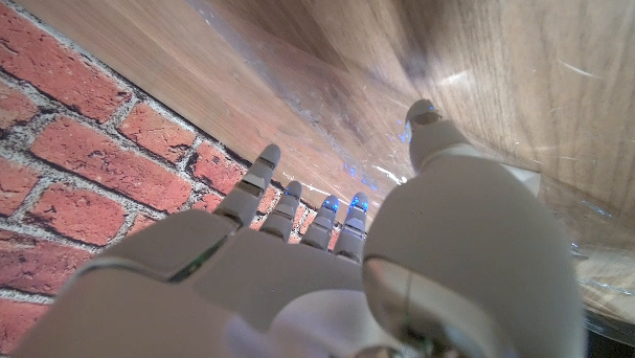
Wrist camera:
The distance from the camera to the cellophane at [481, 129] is 0.149 m.
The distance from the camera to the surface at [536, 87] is 0.111 m.
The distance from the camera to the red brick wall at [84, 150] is 0.326 m.
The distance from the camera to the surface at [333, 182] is 0.375 m.
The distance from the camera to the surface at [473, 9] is 0.097 m.
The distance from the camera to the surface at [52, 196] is 0.311 m.
